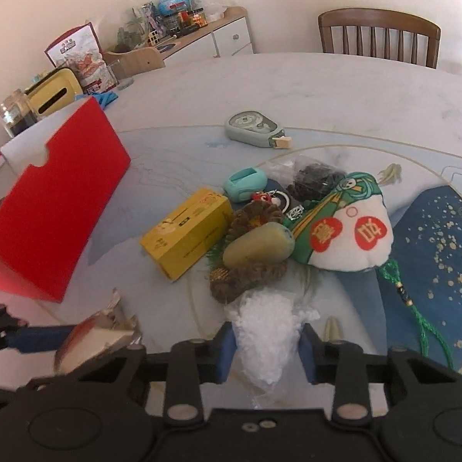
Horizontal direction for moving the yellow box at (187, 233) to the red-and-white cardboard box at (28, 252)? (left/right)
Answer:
left
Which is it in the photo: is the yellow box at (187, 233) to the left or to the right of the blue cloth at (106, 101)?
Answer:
right
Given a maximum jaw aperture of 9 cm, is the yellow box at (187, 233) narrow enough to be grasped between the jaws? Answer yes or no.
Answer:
yes
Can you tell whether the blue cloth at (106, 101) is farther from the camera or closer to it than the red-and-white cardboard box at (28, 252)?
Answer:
farther
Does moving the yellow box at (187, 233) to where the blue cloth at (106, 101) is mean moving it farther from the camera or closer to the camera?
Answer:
farther
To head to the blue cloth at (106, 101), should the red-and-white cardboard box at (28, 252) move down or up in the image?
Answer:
up
